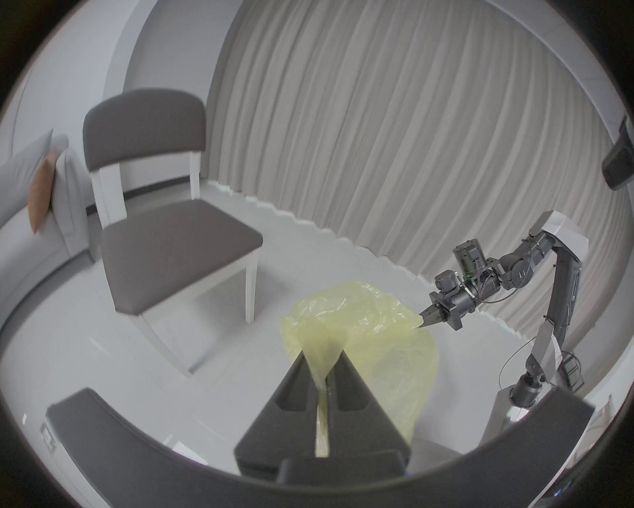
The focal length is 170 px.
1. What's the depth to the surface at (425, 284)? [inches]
52.2 in
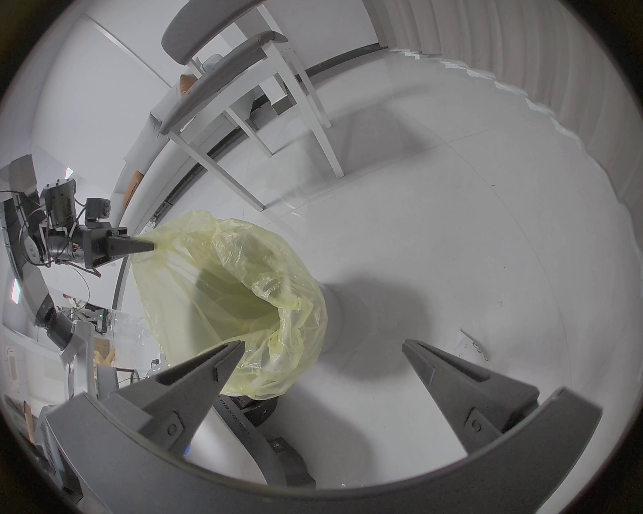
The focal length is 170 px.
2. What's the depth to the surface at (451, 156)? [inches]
15.1 in
